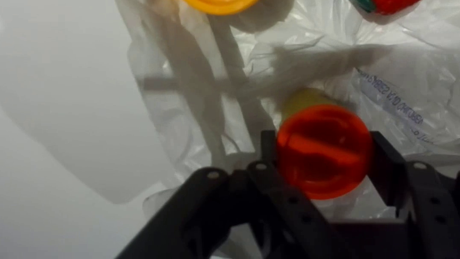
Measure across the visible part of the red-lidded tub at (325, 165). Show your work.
True size ≈ 4.9 cm
Opposite edges: (282, 118), (363, 179)
Apparent size = √((363 - 282)² + (179 - 118)²) = 101 px
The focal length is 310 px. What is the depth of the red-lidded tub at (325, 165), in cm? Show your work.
Distance = focal length × true size / apparent size = 310 × 4.9 / 101 = 15.0 cm
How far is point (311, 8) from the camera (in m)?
0.18
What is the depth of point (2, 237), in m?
0.32
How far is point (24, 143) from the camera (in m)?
0.27
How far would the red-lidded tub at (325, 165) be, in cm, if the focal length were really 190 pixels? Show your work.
Distance = focal length × true size / apparent size = 190 × 4.9 / 101 = 9.2 cm
